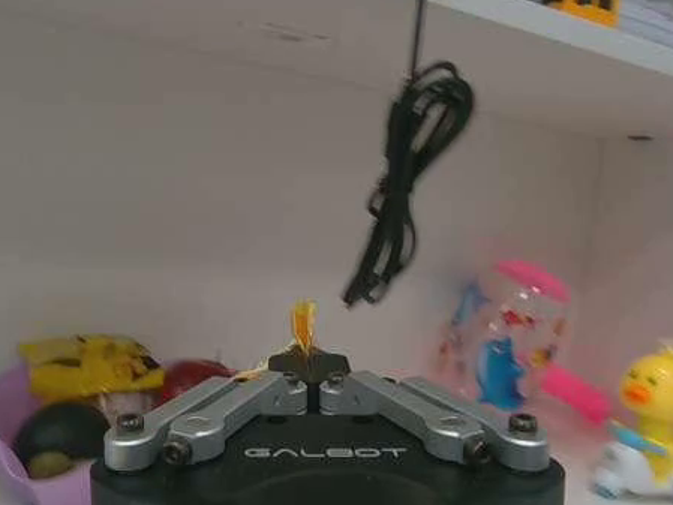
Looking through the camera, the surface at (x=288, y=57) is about 18.8 inches away.
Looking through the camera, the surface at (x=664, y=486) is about 19.9 inches away.
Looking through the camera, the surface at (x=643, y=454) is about 19.8 inches away.
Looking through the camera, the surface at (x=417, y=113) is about 10.9 inches away.
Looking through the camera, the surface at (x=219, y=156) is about 20.1 inches away.
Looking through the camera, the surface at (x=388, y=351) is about 24.8 inches away.
